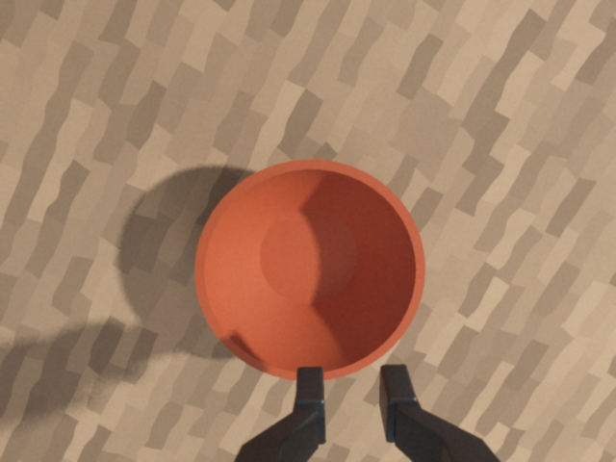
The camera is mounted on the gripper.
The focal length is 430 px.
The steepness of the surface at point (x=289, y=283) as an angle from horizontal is 0 deg.
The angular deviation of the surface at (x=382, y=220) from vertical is 33 deg.
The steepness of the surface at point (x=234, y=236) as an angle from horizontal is 55 deg.
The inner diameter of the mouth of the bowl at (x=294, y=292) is 8.8 cm.
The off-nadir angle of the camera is 11 deg.
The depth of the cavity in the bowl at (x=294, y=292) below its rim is 3.0 cm.
